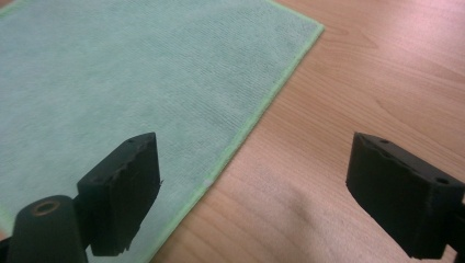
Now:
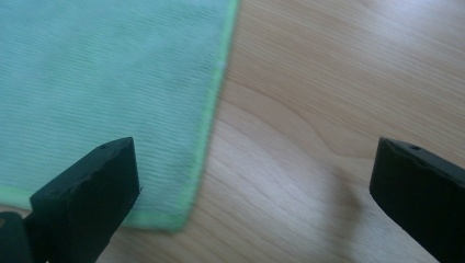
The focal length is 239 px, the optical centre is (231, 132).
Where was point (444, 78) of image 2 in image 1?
hidden
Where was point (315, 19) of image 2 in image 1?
[332, 119]
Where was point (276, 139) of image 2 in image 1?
[291, 251]
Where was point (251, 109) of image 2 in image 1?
[269, 216]
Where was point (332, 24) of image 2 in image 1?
[348, 126]
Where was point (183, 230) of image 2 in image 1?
out of view
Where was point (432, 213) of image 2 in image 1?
on the gripper
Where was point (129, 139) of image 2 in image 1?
on the gripper
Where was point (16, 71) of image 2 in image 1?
[65, 162]
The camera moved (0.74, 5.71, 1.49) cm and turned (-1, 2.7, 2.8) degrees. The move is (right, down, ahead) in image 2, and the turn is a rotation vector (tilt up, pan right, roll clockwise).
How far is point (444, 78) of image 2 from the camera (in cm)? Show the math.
Match in image 1: hidden, so can't triangulate
Depth ~ 13.1 cm
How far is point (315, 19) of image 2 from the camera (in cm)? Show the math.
Match in image 1: (332, 119)
Lens distortion: small
With the camera's turn undone = (332, 119) rotated by (1, -2.7, -2.8) degrees = (318, 111)
Parallax in y = 111 - 19 = 92 px
Pixels from centre = 111 - 132 = -21 px
Depth = (focal length * move down - pixels from centre * move ahead) / parallax = (239 * 5.71 - (-21) * 1.49) / 92 = (1364.69 - (-31.29)) / 92 = 1395.98 / 92 = 15.2 cm
